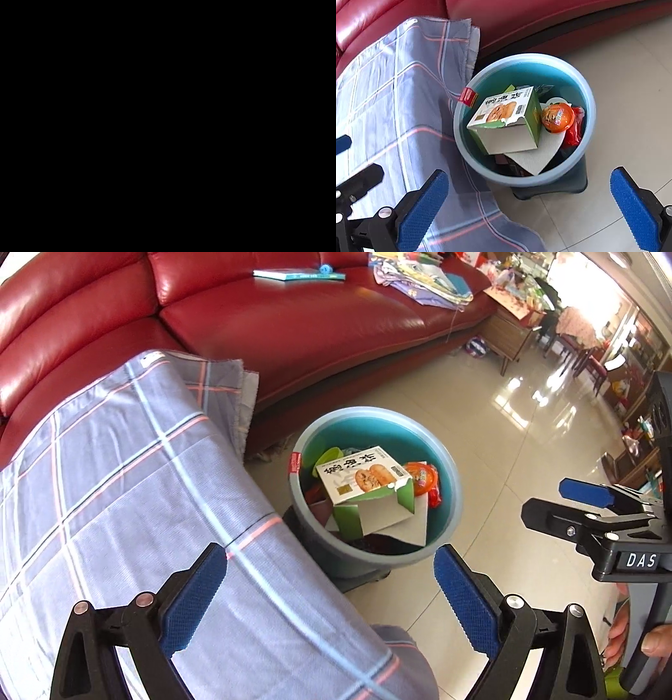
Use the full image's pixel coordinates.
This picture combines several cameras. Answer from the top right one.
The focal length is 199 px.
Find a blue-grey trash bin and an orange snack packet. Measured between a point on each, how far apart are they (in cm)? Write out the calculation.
Blue-grey trash bin: at (583, 94), depth: about 30.9 cm
Orange snack packet: at (558, 117), depth: about 30.2 cm
Difference in the image plane: about 5.6 cm
Depth difference = 30.9 - 30.2 = 0.7 cm
Total distance = sqrt(difference in the image plane^2 + depth difference^2) = sqrt(5.6^2 + 0.7^2) = 5.6 cm
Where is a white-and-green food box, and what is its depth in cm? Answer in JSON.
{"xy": [509, 117], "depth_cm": 27.1}
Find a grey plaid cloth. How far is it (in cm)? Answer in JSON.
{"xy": [403, 117], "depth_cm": 28.1}
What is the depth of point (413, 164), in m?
0.241
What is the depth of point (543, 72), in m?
0.371
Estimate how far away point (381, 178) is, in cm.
12.1
